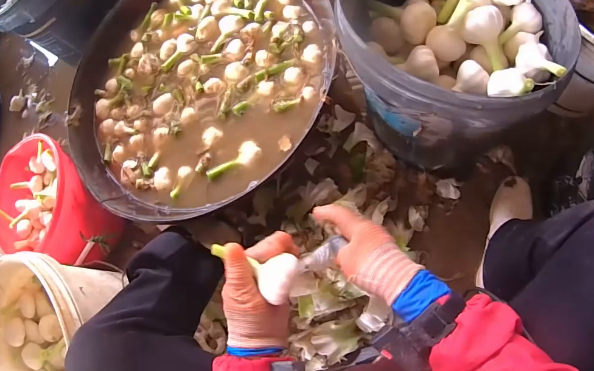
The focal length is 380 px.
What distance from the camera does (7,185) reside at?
682mm

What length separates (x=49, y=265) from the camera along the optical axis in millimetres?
458

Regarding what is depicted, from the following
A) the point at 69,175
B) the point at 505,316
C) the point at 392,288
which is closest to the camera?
the point at 505,316

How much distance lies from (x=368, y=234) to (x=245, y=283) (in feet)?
0.463

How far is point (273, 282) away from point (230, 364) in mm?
103

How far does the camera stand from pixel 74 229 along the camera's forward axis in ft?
2.129

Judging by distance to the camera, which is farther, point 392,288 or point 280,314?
point 280,314

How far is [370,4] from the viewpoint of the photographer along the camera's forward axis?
55.4cm

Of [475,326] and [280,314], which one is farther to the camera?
[280,314]

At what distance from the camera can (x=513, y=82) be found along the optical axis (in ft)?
1.407

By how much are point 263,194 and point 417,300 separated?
1.507ft

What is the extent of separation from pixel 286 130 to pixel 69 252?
0.488 m

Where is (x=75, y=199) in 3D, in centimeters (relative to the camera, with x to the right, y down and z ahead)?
(-43.0, 3.2, 64.2)

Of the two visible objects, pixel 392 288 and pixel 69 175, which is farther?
pixel 69 175

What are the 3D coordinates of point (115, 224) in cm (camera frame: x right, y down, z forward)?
(-38.4, 8.5, 73.4)

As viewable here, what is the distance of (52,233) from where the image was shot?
1.902ft

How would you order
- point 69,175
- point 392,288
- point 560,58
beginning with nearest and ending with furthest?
point 392,288, point 560,58, point 69,175

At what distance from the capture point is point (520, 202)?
610 mm

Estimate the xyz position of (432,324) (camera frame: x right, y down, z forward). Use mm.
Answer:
(133, 140, 339)

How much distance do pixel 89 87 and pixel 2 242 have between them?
16.64 inches

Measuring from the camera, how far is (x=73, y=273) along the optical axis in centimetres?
49.0

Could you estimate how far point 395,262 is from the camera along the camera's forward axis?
37.9 cm

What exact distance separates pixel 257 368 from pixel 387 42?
0.505m
